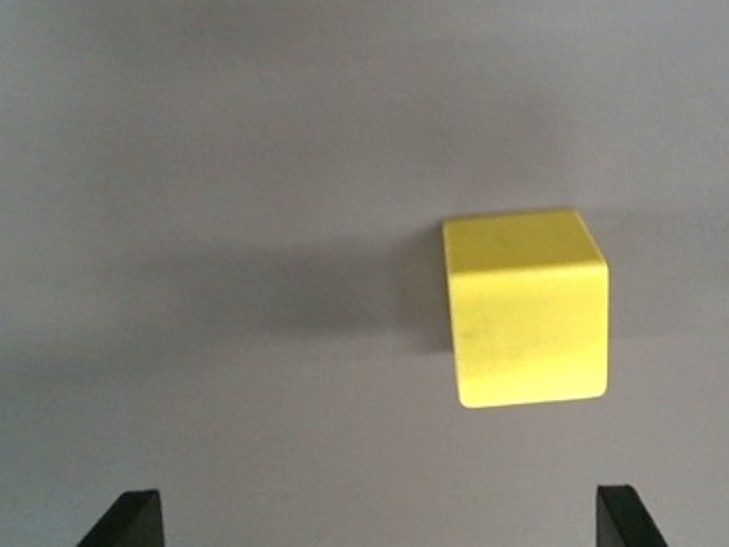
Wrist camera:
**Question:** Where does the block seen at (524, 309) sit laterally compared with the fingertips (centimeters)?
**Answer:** Just about 3.9 centimeters to the right.

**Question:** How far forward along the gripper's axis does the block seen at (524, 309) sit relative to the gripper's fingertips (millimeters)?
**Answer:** Something like 55 millimeters.

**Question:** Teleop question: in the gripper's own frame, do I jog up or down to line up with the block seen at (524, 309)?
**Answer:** The gripper should go up.

